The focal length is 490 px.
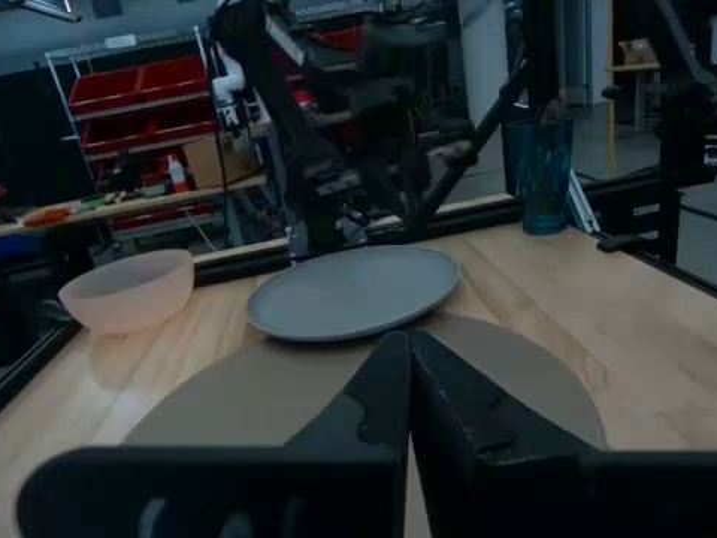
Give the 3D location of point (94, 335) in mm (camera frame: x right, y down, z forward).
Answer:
(-357, 90, 661)

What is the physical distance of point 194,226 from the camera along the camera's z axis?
361.0 centimetres

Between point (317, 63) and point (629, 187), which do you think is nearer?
point (317, 63)

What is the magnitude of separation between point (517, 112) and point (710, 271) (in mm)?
2179

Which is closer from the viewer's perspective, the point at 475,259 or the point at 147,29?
the point at 475,259

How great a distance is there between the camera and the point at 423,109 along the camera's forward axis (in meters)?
0.50

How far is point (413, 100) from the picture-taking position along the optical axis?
1.642ft

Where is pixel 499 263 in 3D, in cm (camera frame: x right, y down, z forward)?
(18.5, -0.7, 62.8)

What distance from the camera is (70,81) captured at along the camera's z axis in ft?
13.66

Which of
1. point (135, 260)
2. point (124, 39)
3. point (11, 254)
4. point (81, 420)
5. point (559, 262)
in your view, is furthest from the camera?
point (124, 39)

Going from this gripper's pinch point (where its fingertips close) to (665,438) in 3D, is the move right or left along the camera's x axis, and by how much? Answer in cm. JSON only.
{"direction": "right", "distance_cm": 19.0}

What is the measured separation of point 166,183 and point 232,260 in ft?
8.03

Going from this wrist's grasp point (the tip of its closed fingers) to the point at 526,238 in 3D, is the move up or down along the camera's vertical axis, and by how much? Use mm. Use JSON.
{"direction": "up", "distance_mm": 65}

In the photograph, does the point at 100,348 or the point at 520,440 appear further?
the point at 100,348

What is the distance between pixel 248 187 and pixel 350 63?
7.660ft

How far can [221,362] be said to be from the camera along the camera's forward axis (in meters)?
0.52

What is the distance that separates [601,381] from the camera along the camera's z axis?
0.38m

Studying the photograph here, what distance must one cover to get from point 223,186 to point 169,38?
2.44m

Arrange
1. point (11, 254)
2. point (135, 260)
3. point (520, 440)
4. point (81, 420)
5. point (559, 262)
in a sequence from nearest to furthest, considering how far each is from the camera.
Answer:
point (520, 440) < point (81, 420) < point (559, 262) < point (135, 260) < point (11, 254)

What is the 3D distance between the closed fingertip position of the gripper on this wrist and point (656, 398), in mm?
323

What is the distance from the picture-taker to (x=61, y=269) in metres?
2.75

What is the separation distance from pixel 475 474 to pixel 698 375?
392mm

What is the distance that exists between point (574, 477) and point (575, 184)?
2.416 ft

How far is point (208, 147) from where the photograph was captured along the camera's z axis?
8.773 feet

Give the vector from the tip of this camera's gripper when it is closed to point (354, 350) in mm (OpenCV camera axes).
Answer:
(-16, 62, 379)

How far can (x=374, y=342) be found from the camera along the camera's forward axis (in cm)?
49.8

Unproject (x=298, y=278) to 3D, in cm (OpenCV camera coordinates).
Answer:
(-8.4, 1.4, 68.3)
